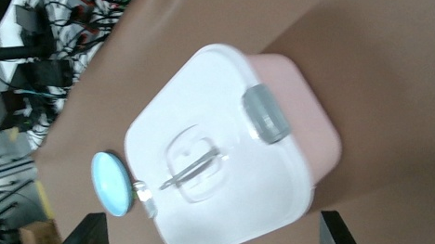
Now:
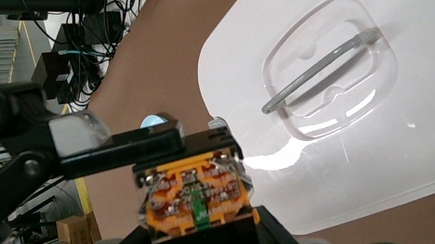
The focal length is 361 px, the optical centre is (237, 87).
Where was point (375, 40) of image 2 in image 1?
[217, 154]
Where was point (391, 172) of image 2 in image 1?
[231, 227]
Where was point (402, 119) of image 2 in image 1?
[232, 199]
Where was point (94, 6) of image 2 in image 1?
[46, 52]
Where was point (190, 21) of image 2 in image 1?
[127, 83]
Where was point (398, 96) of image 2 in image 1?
[229, 186]
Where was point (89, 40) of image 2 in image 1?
[44, 82]
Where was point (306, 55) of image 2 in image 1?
[186, 153]
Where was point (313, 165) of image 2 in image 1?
[195, 218]
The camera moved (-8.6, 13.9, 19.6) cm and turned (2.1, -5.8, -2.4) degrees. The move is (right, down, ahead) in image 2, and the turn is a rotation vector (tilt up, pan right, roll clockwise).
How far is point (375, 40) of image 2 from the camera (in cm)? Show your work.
In image 1: (217, 154)
Lens distortion: small
Without the rotation = (217, 154) rotated by (-2.1, 5.8, 2.4) degrees = (250, 168)
Parallax in y = 168 - 40 = 128 px
Pixels from centre = 168 - 87 = 81 px
Depth = (focal length * move down - pixels from centre * move ahead) / parallax = (361 * 13.9 - 81 * 19.6) / 128 = (5017.9 - 1587.6) / 128 = 3430.3 / 128 = 26.8 cm
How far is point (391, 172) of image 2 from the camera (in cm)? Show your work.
In image 1: (231, 227)
Lens distortion: small
Without the rotation = (231, 227) rotated by (-2.1, 5.8, 2.4) degrees = (262, 243)
Parallax in x = 262 - 391 = -129 px
Pixels from centre = 262 - 237 = 25 px
Depth = (focal length * move right - pixels from centre * move ahead) / parallax = (361 * (-8.6) - 25 * 19.6) / (-129) = (-3104.6 - 490) / (-129) = -3594.6 / (-129) = 27.9 cm
